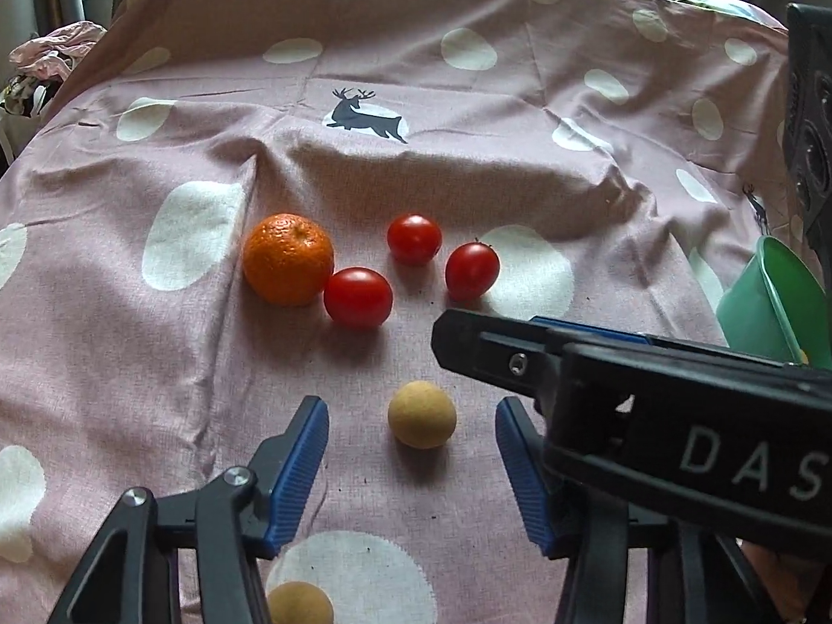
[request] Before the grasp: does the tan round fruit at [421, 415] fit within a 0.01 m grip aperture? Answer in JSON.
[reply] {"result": false}
